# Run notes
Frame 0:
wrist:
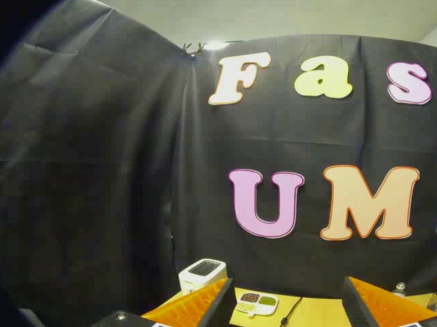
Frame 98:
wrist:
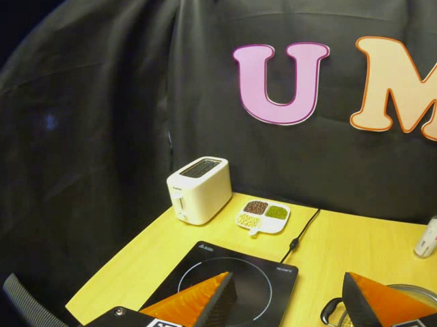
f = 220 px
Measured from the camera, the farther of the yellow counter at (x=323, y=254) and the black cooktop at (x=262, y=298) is the yellow counter.
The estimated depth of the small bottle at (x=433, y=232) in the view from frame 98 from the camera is 31.9 centimeters.
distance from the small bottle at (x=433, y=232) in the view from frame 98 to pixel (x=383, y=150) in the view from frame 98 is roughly 31.0 centimeters
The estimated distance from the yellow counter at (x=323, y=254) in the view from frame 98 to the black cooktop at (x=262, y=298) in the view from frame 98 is 24.3 centimeters.
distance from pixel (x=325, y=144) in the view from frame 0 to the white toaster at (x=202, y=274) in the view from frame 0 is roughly 70.9 centimeters
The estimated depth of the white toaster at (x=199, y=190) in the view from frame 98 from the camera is 59.6 centimeters.
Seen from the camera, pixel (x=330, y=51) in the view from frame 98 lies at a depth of 47.1 centimeters.
